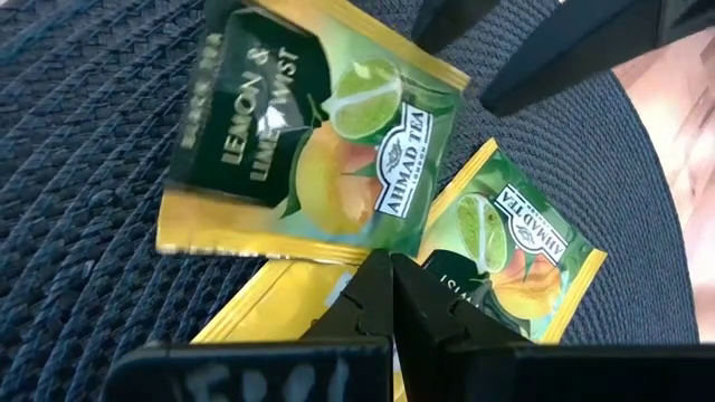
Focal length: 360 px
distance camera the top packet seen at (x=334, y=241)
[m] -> 0.108 m, roughly.
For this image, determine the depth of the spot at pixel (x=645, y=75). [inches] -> The camera is 7.4 in from the spot at pixel (x=645, y=75).
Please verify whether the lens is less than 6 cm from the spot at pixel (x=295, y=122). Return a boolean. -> false
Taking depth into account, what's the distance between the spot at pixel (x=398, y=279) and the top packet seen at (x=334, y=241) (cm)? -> Around 2.8 cm, point to point.
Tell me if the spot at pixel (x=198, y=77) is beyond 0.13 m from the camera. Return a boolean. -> false
